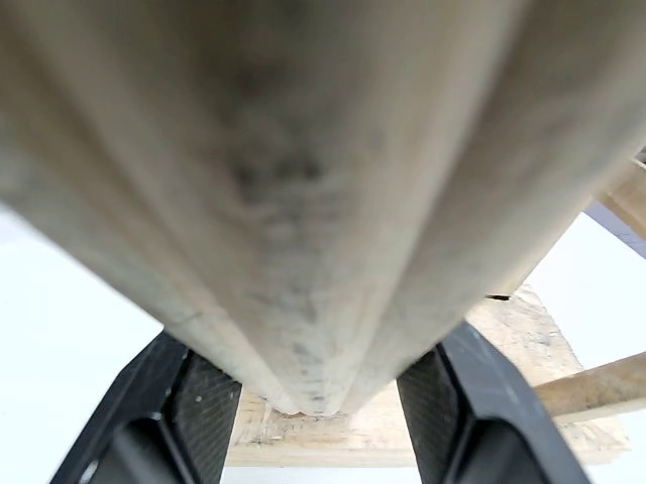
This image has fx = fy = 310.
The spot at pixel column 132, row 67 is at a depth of 1.1 in.
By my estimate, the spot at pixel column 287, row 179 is 1.3 in from the camera.
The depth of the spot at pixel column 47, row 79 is 1.1 in.
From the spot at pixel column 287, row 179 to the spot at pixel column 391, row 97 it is 0.5 in.
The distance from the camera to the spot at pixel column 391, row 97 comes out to 1.1 in.
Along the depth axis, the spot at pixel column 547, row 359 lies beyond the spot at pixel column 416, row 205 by 5.7 in.
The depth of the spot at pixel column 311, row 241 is 1.5 in.
